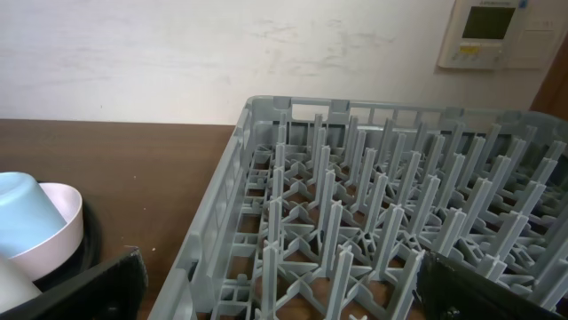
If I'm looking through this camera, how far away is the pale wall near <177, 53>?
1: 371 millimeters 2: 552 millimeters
2: 552 millimeters
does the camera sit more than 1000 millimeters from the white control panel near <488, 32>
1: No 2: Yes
1: No
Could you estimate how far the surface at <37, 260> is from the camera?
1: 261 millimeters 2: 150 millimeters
1: 261 millimeters
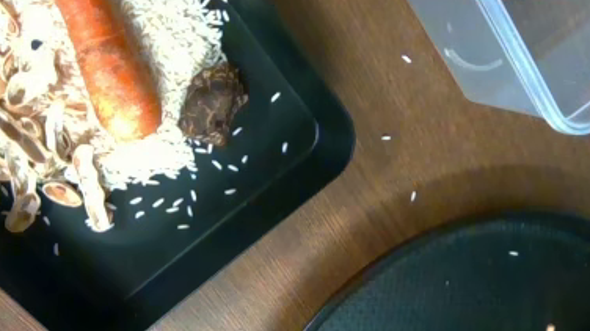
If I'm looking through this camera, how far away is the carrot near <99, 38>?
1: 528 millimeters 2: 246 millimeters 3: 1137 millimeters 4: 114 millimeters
2: 246 millimeters
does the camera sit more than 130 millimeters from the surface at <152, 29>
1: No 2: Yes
2: Yes
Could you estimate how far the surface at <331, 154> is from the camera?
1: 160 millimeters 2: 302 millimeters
2: 302 millimeters
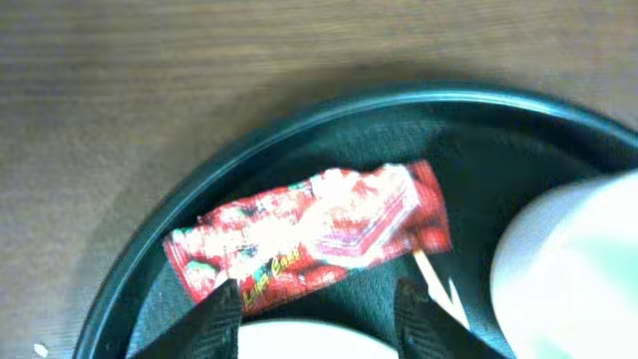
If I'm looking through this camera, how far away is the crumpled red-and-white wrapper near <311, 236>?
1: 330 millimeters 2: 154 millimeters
2: 154 millimeters
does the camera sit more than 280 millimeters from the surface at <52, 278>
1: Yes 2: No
2: No
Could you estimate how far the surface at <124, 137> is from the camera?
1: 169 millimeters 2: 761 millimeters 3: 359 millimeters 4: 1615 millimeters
1: 169 millimeters
